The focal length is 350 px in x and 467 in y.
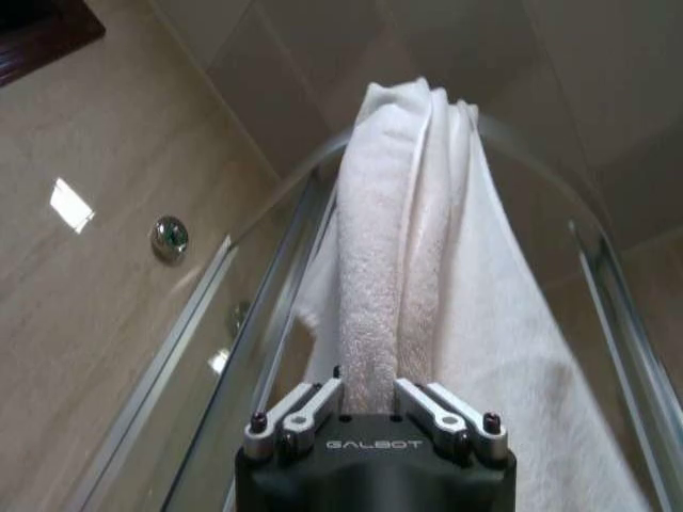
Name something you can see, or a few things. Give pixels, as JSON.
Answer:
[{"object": "white towel", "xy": [394, 234]}]

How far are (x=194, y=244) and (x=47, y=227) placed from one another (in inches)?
12.96

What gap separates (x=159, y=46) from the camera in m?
1.070

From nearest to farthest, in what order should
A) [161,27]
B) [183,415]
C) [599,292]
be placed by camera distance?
[599,292]
[183,415]
[161,27]

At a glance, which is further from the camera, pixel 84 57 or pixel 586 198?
pixel 84 57

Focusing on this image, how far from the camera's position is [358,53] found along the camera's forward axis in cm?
100.6

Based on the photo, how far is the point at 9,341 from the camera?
24.52 inches

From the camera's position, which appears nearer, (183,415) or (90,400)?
(90,400)

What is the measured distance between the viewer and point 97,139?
0.856m

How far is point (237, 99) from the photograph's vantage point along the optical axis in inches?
46.70

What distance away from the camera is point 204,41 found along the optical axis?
1102 mm

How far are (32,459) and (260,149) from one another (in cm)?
91.4

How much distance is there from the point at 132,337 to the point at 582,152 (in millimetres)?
1245

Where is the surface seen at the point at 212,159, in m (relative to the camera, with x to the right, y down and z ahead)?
(-0.432, -0.245, 1.122)

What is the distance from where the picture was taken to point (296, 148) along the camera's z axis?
1232 millimetres

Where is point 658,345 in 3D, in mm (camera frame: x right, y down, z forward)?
(832, 171, 910)

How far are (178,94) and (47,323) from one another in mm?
639

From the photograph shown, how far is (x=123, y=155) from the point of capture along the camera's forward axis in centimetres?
89.6
